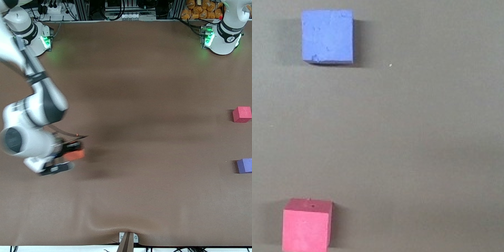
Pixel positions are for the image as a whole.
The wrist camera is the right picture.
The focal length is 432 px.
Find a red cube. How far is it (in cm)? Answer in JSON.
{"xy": [307, 228], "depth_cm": 57.2}
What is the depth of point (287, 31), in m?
0.576
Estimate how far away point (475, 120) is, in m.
0.598
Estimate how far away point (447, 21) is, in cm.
57.2
